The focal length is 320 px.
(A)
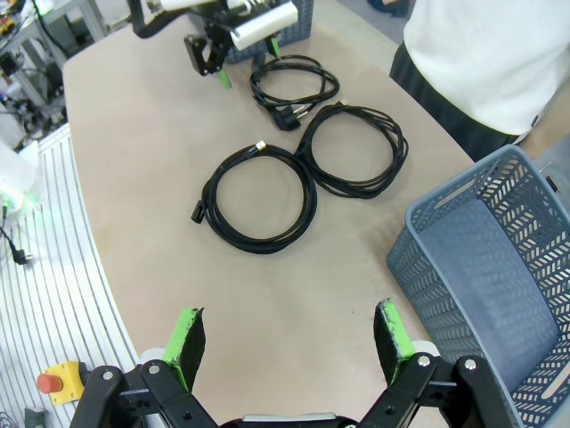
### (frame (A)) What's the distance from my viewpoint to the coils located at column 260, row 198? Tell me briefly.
462 mm or so.

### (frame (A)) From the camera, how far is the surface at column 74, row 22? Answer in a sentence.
It's 1447 mm away.

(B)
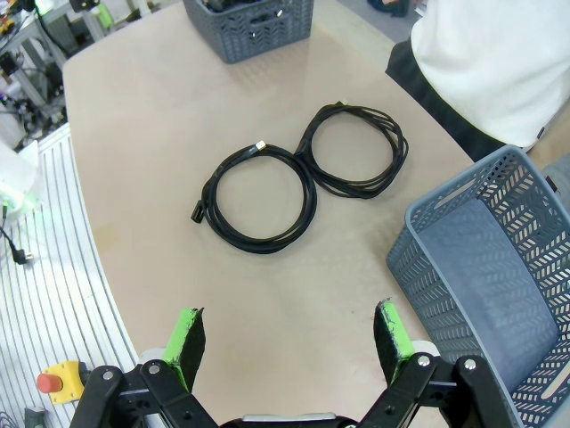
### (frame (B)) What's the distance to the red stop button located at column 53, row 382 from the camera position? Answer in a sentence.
The red stop button located at column 53, row 382 sits about 406 mm away.

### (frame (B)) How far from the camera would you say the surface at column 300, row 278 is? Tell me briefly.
Roughly 414 mm.

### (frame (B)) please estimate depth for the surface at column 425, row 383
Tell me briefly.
About 82 mm.

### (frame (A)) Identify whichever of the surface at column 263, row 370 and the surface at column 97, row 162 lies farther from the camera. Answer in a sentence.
That would be the surface at column 97, row 162.

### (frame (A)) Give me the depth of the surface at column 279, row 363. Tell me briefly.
About 371 mm.

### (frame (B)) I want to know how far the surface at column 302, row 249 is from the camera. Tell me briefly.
430 mm from the camera.

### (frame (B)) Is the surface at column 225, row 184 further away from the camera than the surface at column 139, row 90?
No

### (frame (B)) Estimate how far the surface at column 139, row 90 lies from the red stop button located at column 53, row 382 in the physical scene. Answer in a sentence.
My estimate is 583 mm.

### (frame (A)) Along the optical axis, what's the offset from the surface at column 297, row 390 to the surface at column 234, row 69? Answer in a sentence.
It's 224 mm deeper.

